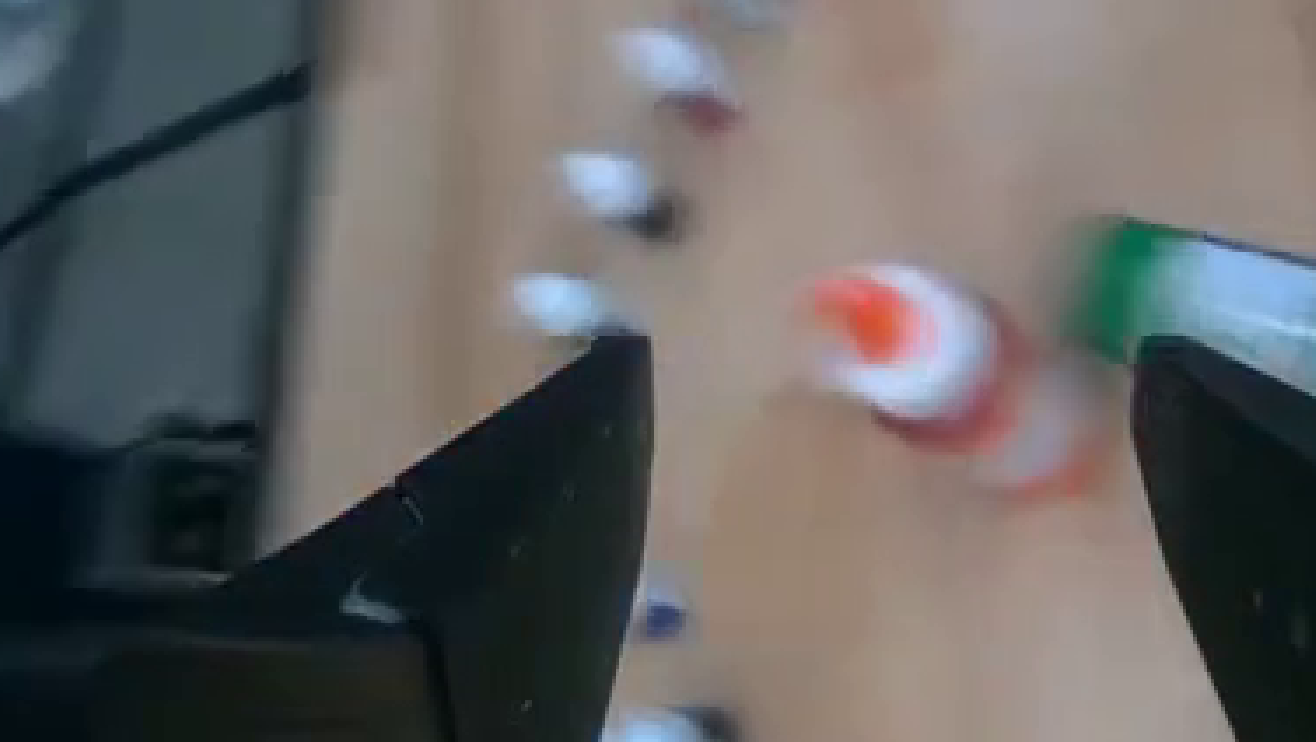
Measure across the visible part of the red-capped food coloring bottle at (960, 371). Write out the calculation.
Real size ≈ 3.1 cm
Endpoints: (912, 444), (999, 313)
Apparent size = √((999 − 912)² + (444 − 313)²) = 157 px
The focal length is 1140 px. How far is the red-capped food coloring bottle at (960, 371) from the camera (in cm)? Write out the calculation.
Distance from the camera = focal length × real size / apparent size = 1140 × 3.1 / 157 = 22.5 cm
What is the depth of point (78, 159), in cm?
56.9
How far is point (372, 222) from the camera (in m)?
0.445
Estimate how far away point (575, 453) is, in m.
0.080
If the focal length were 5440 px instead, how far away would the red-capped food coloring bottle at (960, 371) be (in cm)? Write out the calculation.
Distance from the camera = focal length × real size / apparent size = 5440 × 3.1 / 157 = 107.4 cm
